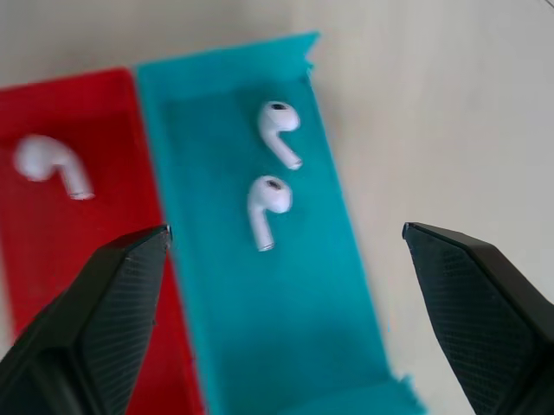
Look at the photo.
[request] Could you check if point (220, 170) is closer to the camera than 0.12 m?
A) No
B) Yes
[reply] A)
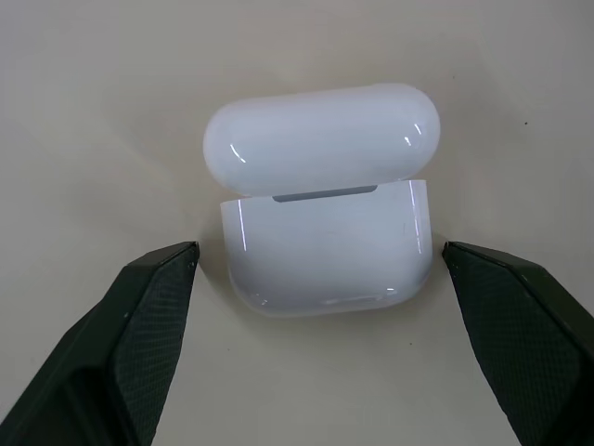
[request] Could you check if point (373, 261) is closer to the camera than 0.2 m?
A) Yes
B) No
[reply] A)
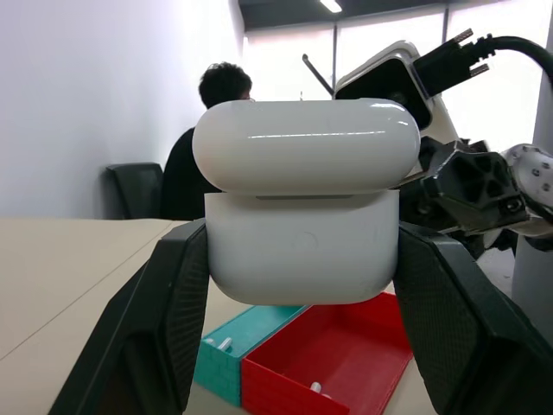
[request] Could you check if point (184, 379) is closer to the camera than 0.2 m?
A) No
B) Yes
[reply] B)
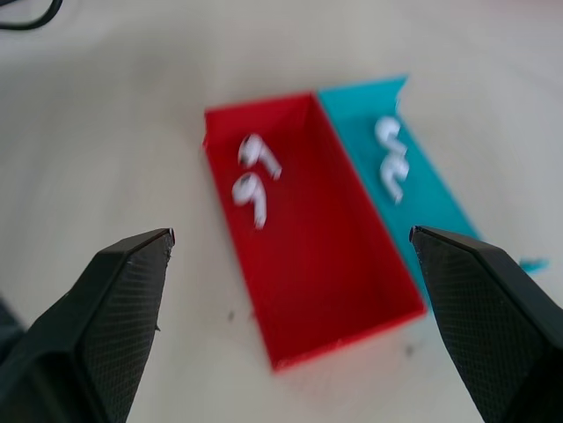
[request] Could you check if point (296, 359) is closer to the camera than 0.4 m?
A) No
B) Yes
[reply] B)
